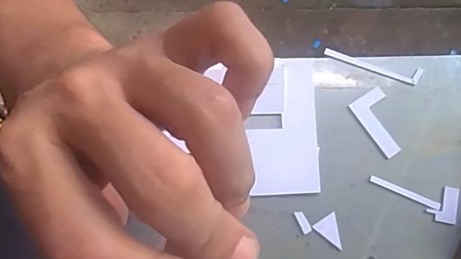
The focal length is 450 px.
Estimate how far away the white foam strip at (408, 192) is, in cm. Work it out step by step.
Edge pixels: (369, 177), (440, 207)
Real span ≈ 9.2 cm
Apparent span = √((440 − 369)² + (207 − 177)²) = 77 px
Distance = focal length × real span ÷ apparent span = 450 × 9.2 ÷ 77 = 53.8 cm
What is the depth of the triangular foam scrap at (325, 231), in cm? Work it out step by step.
Edge pixels: (333, 211), (340, 250)
Real span ≈ 4.7 cm
Apparent span = √((340 − 333)² + (250 − 211)²) = 40 px
Distance = focal length × real span ÷ apparent span = 450 × 4.7 ÷ 40 = 52.9 cm
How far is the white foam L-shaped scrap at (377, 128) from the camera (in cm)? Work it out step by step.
Edge pixels: (361, 96), (401, 149)
Real span ≈ 8.3 cm
Apparent span = √((401 − 361)² + (149 − 96)²) = 66 px
Distance = focal length × real span ÷ apparent span = 450 × 8.3 ÷ 66 = 56.6 cm
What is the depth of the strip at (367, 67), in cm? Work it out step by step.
Edge pixels: (323, 53), (421, 75)
Real span ≈ 13.0 cm
Apparent span = √((421 − 323)² + (75 − 53)²) = 100 px
Distance = focal length × real span ÷ apparent span = 450 × 13.0 ÷ 100 = 58.5 cm
